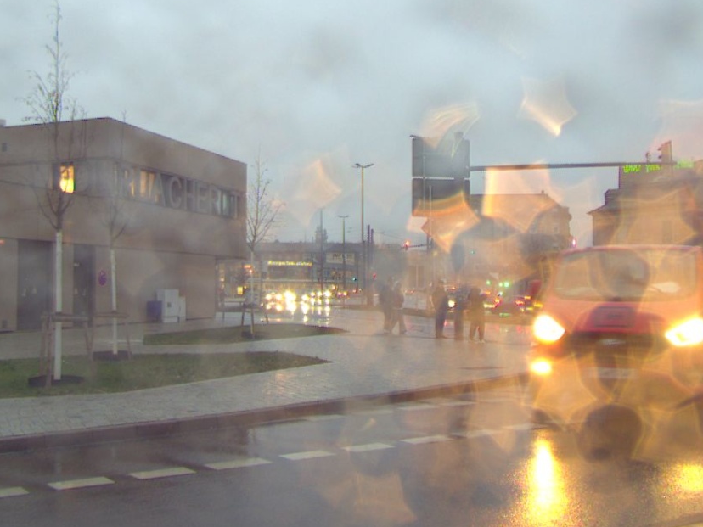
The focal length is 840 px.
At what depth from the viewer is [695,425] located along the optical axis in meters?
9.78

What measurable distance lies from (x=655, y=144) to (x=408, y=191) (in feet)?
30.6

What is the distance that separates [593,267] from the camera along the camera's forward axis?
10.1 meters

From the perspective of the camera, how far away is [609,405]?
9779mm

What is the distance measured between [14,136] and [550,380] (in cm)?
2701

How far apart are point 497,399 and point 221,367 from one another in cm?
587

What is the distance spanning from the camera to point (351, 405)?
1033cm

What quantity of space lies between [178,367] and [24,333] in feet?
30.6

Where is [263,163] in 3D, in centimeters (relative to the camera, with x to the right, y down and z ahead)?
(-282, -305, 2628)

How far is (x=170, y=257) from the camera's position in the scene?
3513cm

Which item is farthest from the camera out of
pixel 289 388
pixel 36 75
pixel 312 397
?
pixel 36 75

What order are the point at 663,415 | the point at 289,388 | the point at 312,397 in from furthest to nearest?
the point at 289,388, the point at 312,397, the point at 663,415

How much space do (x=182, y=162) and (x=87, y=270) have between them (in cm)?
835

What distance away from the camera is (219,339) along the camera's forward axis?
21.5 metres

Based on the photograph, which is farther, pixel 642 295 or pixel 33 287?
pixel 33 287

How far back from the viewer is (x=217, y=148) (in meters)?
39.9

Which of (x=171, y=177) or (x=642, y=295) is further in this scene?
(x=171, y=177)

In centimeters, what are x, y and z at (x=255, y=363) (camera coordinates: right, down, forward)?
(-181, 178, 1540)

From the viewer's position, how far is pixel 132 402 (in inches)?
377

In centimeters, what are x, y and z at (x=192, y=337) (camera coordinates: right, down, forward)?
(-446, 199, 2302)

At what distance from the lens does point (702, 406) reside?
998 cm

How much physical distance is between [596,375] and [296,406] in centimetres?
340

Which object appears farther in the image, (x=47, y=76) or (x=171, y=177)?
(x=171, y=177)
